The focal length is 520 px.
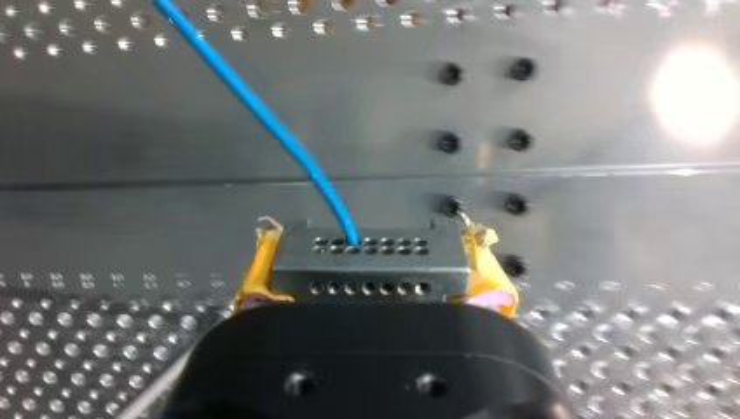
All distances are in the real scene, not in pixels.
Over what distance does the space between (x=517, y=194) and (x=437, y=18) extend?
93mm

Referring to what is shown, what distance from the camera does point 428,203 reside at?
0.273m

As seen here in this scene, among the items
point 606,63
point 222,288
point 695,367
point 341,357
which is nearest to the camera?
point 341,357

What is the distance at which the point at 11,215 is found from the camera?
0.325 meters

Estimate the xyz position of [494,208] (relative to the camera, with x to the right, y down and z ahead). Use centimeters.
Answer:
(6.2, -0.8, 26.7)

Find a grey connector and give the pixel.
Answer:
(367, 269)

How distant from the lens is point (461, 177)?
266mm

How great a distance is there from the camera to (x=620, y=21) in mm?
233

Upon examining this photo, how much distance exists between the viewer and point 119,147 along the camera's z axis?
0.298m

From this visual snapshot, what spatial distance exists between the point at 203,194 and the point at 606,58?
0.217m

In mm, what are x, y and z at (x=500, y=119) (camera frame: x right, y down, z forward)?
(62, -50, 254)

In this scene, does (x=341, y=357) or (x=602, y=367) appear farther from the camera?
(x=602, y=367)

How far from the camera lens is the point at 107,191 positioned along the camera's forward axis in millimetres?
308

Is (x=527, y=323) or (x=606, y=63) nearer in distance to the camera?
(x=606, y=63)

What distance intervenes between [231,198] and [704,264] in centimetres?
24.5

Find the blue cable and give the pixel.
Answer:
(262, 112)

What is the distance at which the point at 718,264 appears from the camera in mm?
254

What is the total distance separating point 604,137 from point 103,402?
346 millimetres

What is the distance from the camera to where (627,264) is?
0.262 meters
